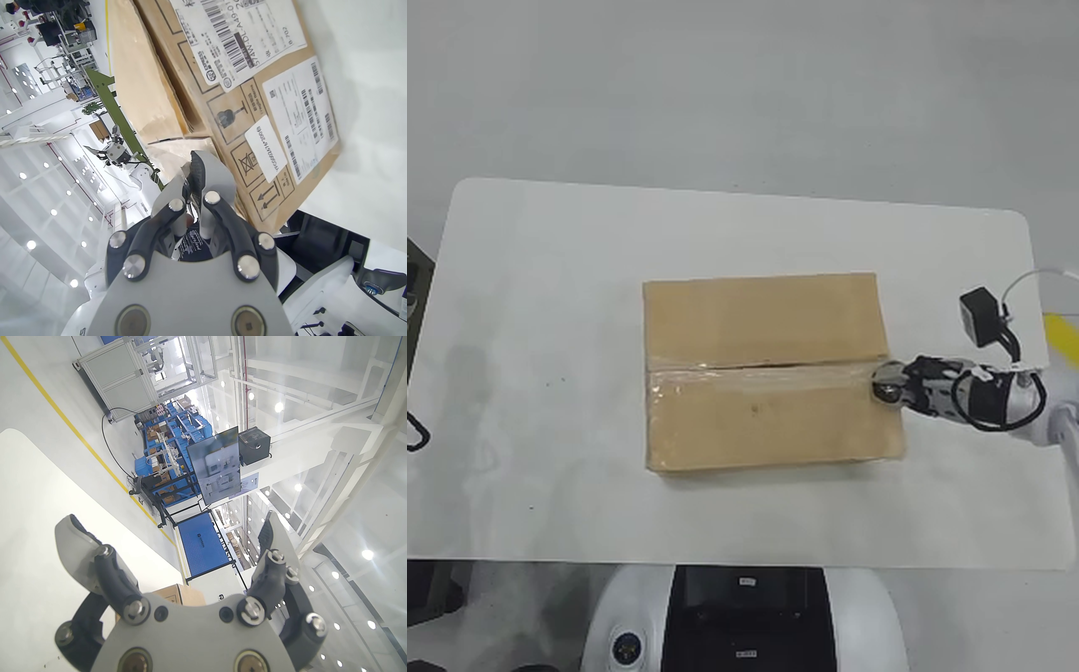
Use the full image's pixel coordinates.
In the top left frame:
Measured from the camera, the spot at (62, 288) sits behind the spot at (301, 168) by 10.8 ft.
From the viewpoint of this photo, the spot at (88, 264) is 13.9 ft away.
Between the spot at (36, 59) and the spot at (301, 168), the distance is 21.9 ft.
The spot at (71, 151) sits 18.7 ft from the camera.
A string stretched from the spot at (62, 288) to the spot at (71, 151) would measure 14.8 ft.
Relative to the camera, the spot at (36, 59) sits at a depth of 12.7 ft.
